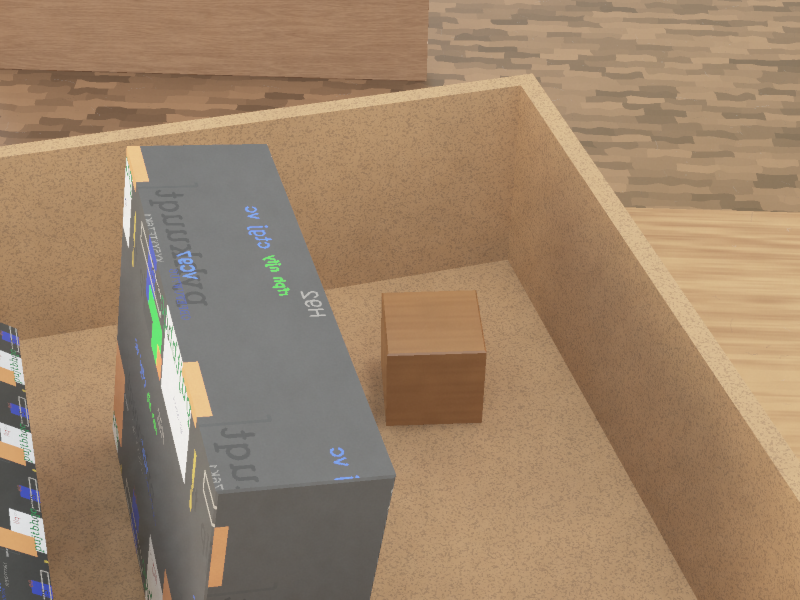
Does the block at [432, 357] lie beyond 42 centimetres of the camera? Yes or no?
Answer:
Yes
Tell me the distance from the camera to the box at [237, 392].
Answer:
The camera depth at the box at [237, 392] is 52.0 centimetres.
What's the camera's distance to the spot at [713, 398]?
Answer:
The camera depth at the spot at [713, 398] is 61.4 centimetres.
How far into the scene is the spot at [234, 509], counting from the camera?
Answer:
From the lens, the spot at [234, 509] is about 48.6 centimetres away.
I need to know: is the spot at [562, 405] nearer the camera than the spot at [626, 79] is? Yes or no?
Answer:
Yes
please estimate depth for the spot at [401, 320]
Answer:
In camera coordinates, the spot at [401, 320] has a depth of 73.9 centimetres.
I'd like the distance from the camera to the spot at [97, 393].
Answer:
In this image, the depth of the spot at [97, 393] is roughly 76.6 centimetres.
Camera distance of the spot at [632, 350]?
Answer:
The depth of the spot at [632, 350] is 69.3 centimetres.
